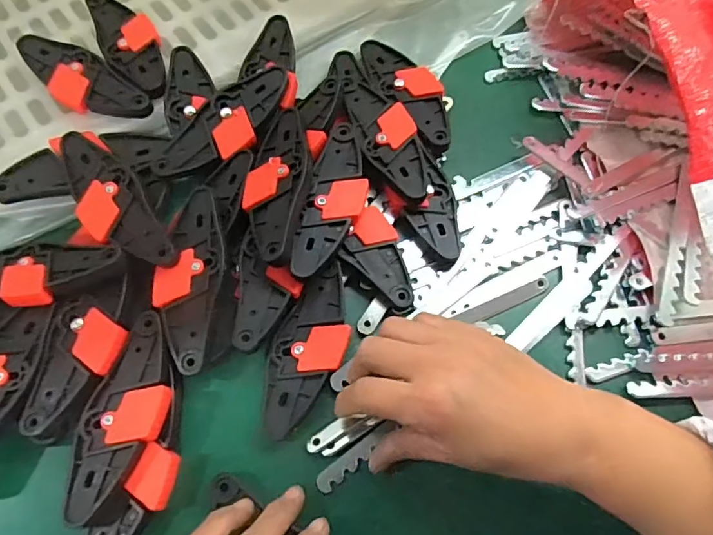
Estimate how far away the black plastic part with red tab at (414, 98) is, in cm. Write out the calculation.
Edges: (363, 42), (450, 144)
Real size ≈ 11.2 cm
Size in pixels = √((450 - 363)² + (144 - 42)²) = 134 px
Focal length ≈ 510 px
Distance from the camera = focal length · real size / size in pixels = 510 · 11.2 / 134 = 42.6 cm
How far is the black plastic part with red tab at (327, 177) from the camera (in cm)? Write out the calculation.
Edges: (349, 121), (305, 279)
Real size ≈ 11.9 cm
Size in pixels = √((349 - 305)² + (279 - 121)²) = 164 px
Distance from the camera = focal length · real size / size in pixels = 510 · 11.9 / 164 = 37.0 cm
